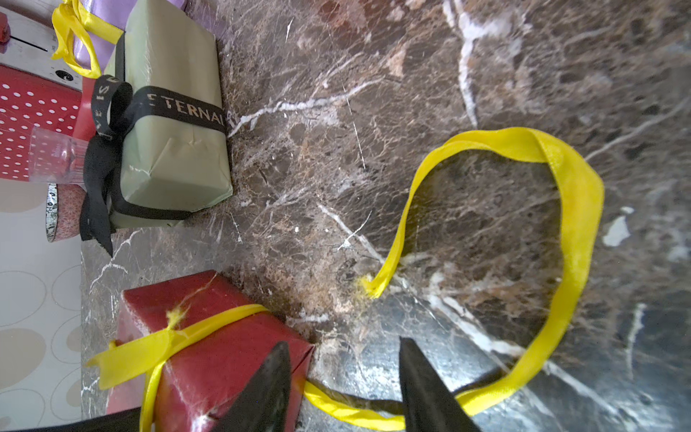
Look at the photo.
How far must the arm move sideways so the gripper is aligned with the black ribbon at pixel 154,101? [centimeters]
The left-right offset of the black ribbon at pixel 154,101 with respect to the end effector is 15.1 centimeters left.
How far must the arm move sideways so the gripper is aligned with the dark red box at pixel 207,374? [centimeters]
The left-right offset of the dark red box at pixel 207,374 with respect to the end effector is 7.5 centimeters left.
How far must the arm move sideways so the gripper is aligned with the olive green paper-wrapped box at pixel 174,168? [centimeters]
The left-right offset of the olive green paper-wrapped box at pixel 174,168 with respect to the end effector is 13.4 centimeters left.
